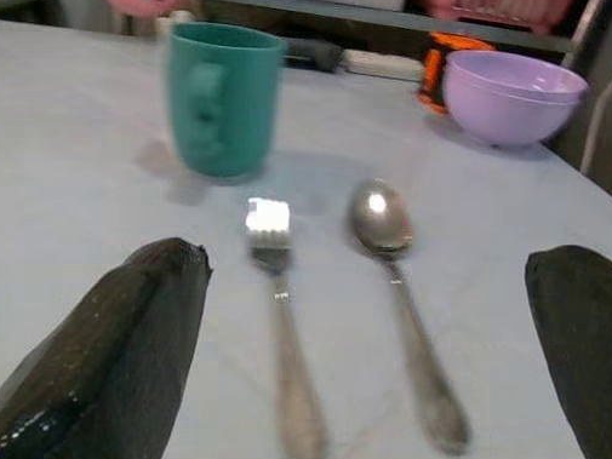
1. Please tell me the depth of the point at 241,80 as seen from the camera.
~29.1 cm.
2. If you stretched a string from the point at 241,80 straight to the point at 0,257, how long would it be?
~15.5 cm.
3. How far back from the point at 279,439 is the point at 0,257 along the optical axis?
~6.6 cm.
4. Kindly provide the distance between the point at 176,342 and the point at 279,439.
~10.5 cm.
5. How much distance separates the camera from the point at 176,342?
~8.2 cm.
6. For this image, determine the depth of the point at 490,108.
~45.6 cm.
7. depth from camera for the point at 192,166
~33.5 cm.
